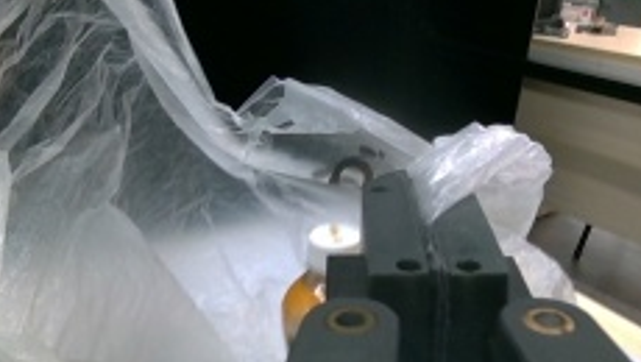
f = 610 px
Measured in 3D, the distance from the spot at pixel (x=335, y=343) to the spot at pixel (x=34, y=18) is 261 millimetres.
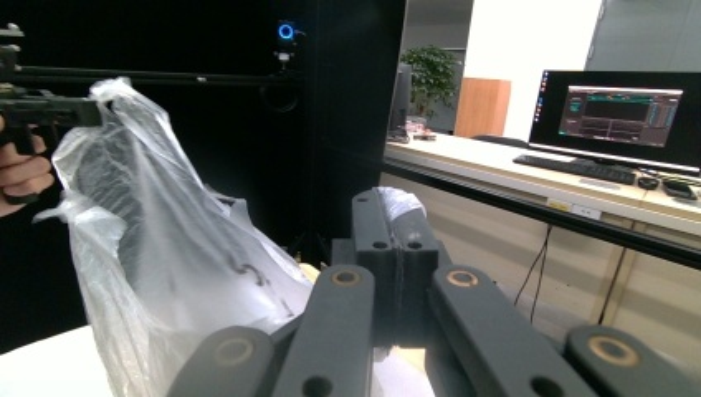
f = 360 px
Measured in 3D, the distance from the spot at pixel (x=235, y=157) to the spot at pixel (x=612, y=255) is 1490 millimetres.
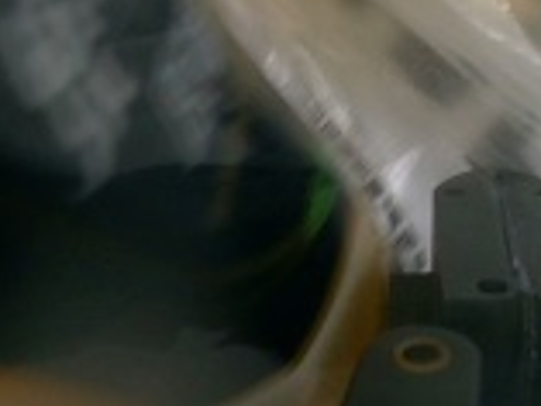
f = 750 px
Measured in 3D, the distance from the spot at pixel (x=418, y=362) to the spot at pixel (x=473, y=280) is 14 millimetres.
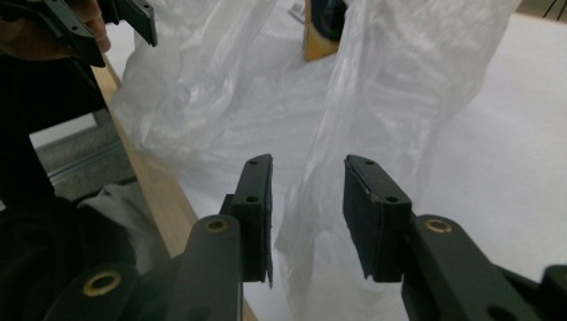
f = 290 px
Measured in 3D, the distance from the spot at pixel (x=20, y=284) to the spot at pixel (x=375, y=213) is 289 millimetres.
